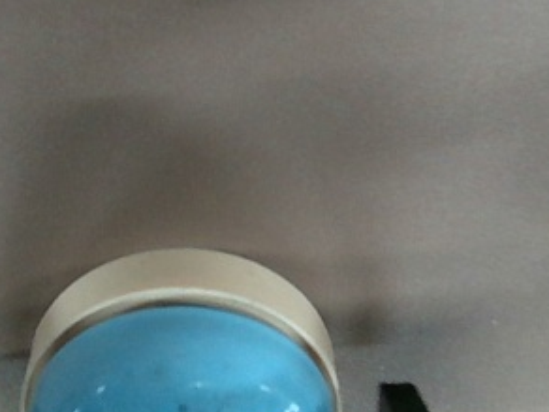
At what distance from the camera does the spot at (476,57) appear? 12.5 centimeters.
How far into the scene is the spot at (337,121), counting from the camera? 12.9 centimeters.
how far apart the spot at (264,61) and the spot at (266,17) 0.8 centimeters.
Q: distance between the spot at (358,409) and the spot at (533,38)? 8.6 centimeters.
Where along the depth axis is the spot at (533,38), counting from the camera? 12.4 centimeters.
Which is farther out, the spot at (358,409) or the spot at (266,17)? The spot at (358,409).
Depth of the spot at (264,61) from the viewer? 12.2 centimeters.
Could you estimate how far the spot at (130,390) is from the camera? 12.1 centimeters.
